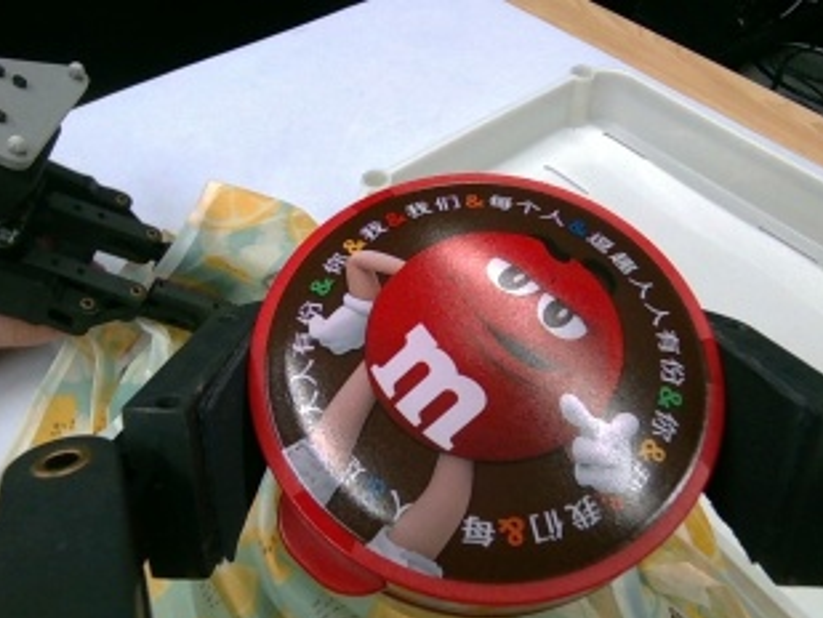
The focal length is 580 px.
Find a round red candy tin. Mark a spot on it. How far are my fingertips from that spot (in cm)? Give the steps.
Where the fingertips would meet: pixel (465, 363), depth ≈ 11.2 cm
Round red candy tin: pixel (486, 379), depth ≈ 8.4 cm
Forward = object depth − fingertip depth = 8.4 − 11.2 = -2.8 cm
Right of the fingertips ≈ 0.1 cm
Down from the fingertips ≈ 0.0 cm
Straight-line distance = √(forward² + right² + down²) = √((-2.8)² + 0.1² + 0.0²) = 2.8 cm
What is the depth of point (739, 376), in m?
0.083
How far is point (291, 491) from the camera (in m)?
0.076
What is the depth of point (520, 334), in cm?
8.7
